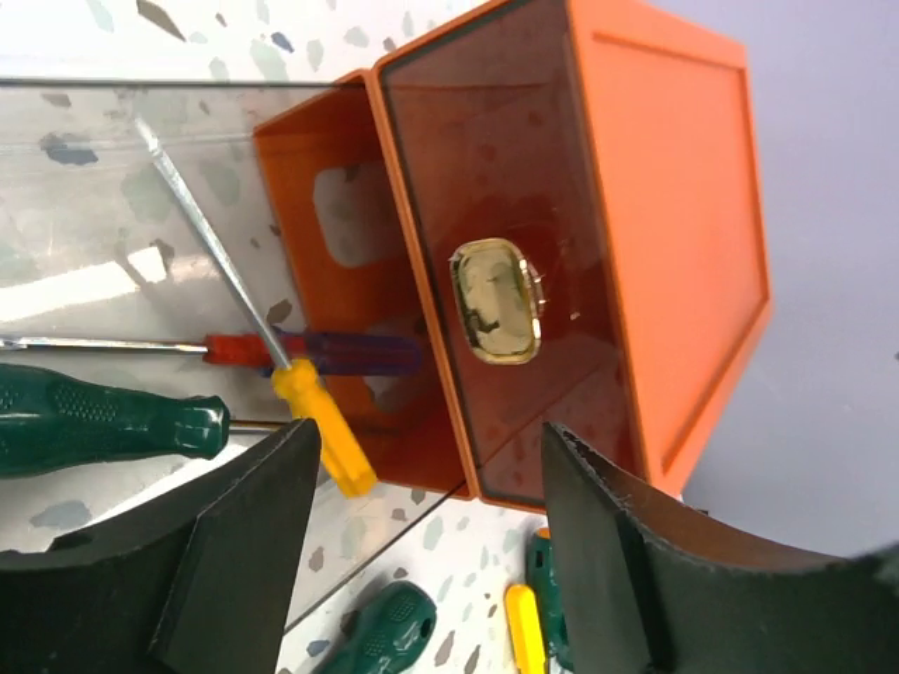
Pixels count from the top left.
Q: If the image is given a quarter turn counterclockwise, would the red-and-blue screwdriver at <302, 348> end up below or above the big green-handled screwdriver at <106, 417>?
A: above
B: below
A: A
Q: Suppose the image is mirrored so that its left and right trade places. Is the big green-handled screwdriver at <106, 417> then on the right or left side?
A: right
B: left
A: A
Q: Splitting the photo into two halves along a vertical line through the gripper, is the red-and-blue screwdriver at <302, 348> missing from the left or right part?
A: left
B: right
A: B
